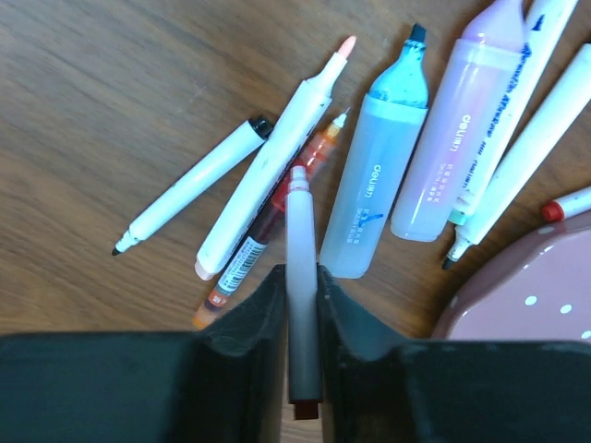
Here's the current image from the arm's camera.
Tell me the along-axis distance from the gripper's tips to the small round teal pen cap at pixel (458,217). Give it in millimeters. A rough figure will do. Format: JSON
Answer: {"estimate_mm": 23}
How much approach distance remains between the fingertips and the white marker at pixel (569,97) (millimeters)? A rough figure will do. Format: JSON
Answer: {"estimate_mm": 44}
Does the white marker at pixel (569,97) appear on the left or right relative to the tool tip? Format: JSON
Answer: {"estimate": "right"}
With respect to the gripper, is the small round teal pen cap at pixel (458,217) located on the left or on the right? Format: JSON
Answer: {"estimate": "right"}
